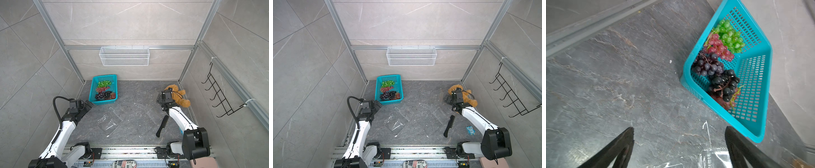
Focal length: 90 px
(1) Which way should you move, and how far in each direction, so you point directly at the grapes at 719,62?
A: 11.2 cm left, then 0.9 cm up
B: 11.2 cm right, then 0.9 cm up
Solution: B
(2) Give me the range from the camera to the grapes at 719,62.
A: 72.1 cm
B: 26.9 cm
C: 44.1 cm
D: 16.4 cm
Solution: B
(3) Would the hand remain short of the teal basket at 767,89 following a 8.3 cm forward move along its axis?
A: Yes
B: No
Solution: A
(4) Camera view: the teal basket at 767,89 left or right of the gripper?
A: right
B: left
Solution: A
